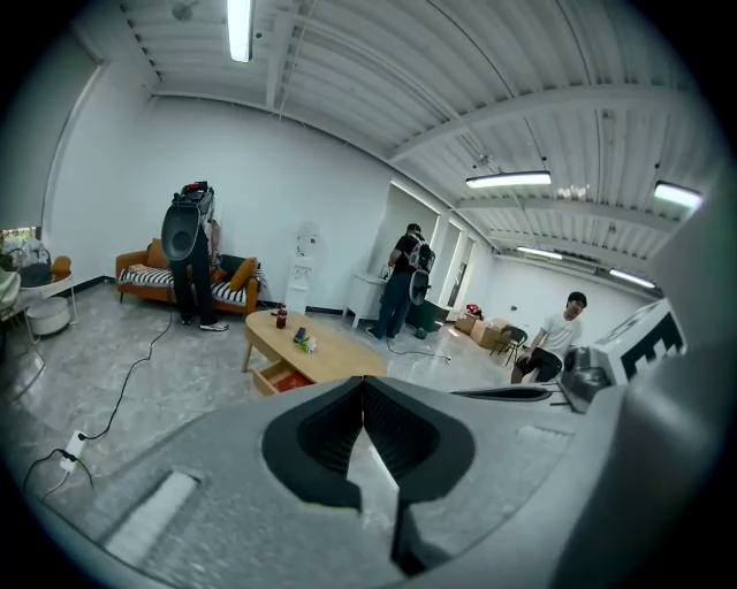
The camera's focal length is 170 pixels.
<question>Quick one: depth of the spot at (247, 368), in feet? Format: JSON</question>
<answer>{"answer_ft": 3.7}</answer>
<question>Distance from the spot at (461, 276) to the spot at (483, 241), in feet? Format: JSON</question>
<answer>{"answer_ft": 4.4}</answer>
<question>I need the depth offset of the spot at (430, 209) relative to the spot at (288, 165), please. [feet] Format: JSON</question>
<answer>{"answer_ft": 5.1}</answer>
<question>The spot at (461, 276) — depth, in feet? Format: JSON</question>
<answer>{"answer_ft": 16.1}</answer>
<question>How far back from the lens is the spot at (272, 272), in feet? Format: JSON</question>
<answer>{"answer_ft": 7.6}</answer>
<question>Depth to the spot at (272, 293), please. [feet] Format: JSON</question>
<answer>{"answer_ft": 7.9}</answer>
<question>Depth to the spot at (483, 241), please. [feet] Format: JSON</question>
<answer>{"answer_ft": 15.2}</answer>
